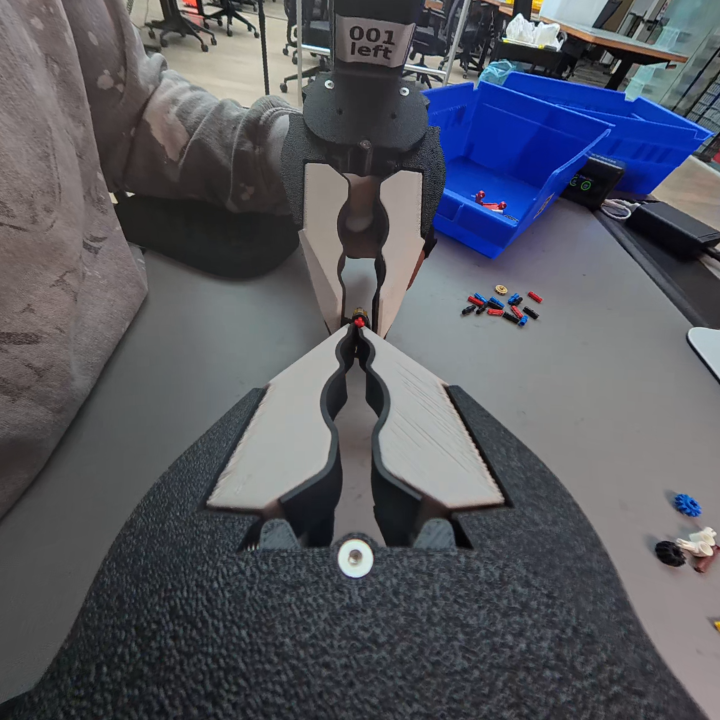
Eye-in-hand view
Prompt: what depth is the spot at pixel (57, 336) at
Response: It's roughly 17.2cm from the lens.

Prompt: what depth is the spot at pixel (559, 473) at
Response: It's roughly 21.5cm from the lens.

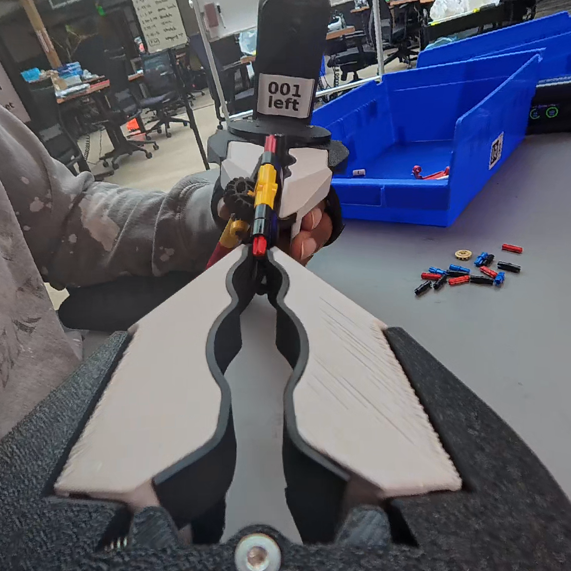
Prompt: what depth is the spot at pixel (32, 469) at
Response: It's roughly 6.3cm from the lens.

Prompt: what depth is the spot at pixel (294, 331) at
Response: It's roughly 9.9cm from the lens.

